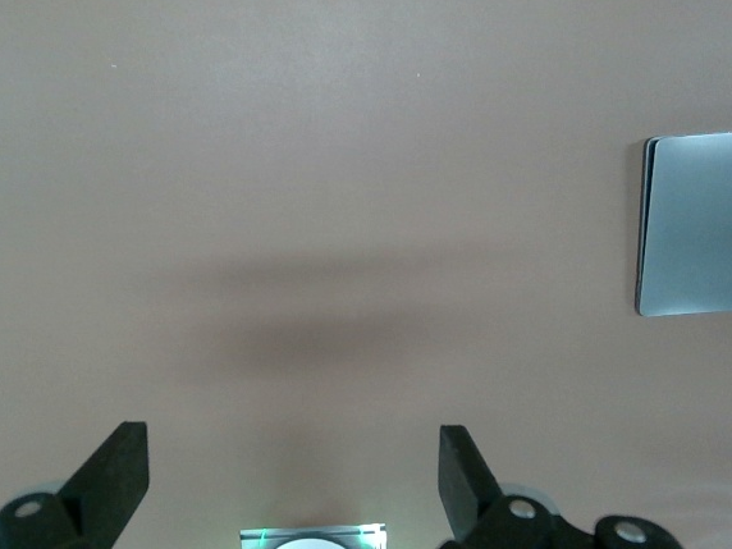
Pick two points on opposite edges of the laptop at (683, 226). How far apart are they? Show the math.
True span ≈ 21.0 cm
Endpoints: (683, 136), (683, 314)
Span in pixels = 314 − 136 = 178 px
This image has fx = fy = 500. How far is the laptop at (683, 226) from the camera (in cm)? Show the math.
Depth = focal length × true span ÷ span in pixels = 500 × 21.0 ÷ 178 = 59.0 cm
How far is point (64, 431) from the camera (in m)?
0.632
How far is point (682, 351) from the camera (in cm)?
60.4
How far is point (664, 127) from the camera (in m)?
0.548
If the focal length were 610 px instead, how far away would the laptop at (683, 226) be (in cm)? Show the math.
Depth = focal length × true span ÷ span in pixels = 610 × 21.0 ÷ 178 = 72.0 cm
